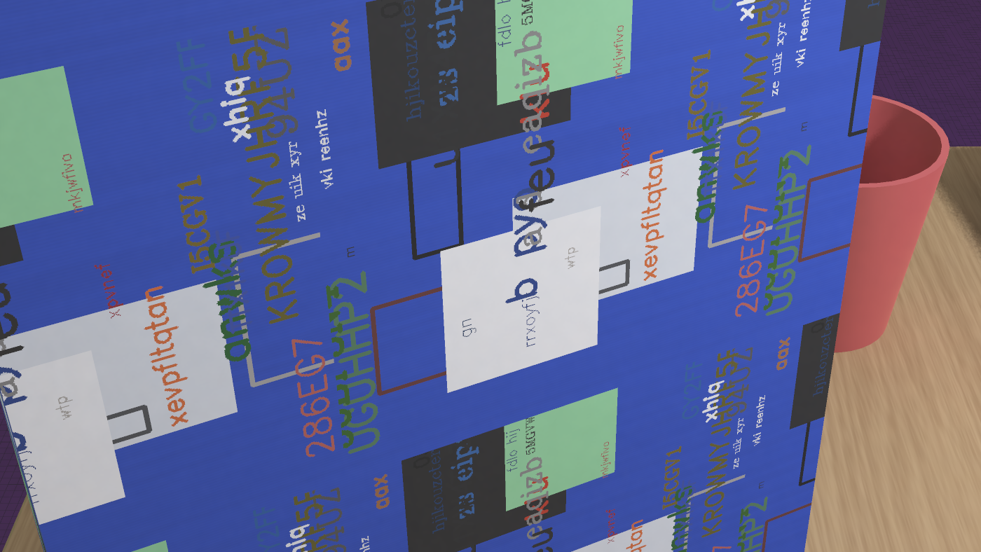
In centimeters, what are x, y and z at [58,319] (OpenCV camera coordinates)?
(-7.6, 0.8, 24.3)

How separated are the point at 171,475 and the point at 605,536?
117 mm

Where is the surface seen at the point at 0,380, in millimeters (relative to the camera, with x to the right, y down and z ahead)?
(-86, 18, 244)

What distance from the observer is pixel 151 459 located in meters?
0.27

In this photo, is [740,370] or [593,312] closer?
[593,312]

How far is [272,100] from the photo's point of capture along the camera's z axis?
0.786ft

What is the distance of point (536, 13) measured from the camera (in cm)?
25.5

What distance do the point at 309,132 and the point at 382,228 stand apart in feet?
0.09

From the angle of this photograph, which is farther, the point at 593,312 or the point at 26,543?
the point at 26,543

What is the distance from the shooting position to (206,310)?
256 mm

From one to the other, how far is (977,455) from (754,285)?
0.853 feet

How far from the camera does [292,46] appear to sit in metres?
0.24

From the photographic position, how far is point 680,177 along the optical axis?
29.2 cm

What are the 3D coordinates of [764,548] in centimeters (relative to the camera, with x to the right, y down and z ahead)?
(7.4, 7.4, 37.5)

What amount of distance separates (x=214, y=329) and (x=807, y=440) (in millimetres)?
170

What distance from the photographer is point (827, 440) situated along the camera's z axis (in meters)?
0.54

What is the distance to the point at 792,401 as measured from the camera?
34.7 centimetres

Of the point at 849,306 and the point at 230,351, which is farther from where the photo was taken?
the point at 849,306

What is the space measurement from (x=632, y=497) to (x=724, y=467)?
2.7cm

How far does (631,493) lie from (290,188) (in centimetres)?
13.2

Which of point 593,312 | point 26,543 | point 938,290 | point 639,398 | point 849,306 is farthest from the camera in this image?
point 938,290

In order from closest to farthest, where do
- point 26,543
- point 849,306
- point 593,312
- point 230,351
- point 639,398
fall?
1. point 230,351
2. point 593,312
3. point 639,398
4. point 26,543
5. point 849,306

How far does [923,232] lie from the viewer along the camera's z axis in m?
0.67
